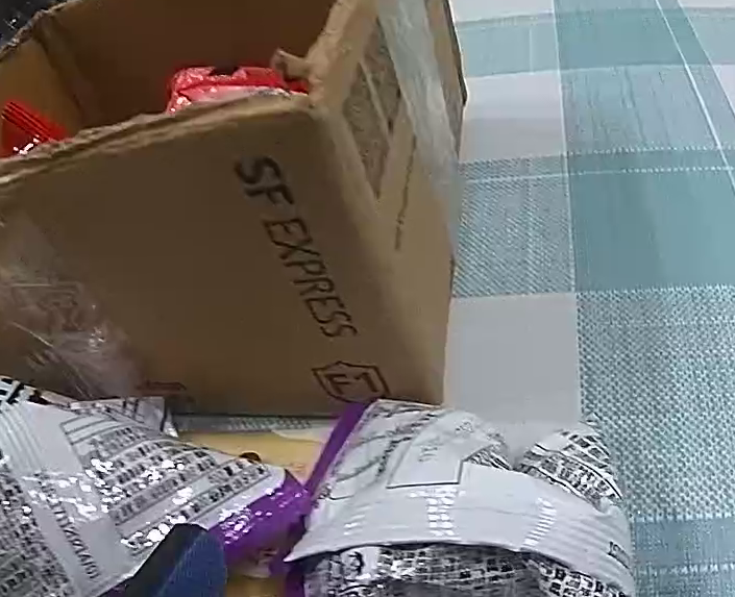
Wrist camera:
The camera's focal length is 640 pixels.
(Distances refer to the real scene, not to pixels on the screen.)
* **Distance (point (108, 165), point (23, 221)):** 39 mm
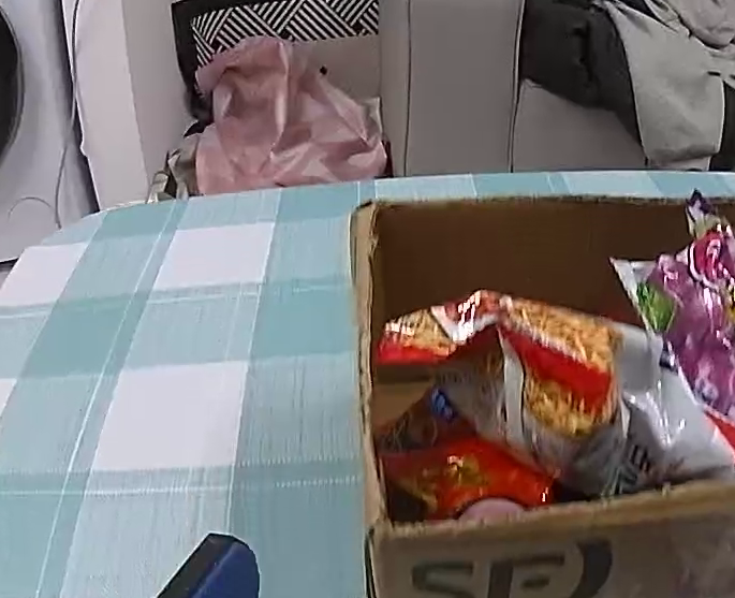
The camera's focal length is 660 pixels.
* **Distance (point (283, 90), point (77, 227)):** 1422 mm
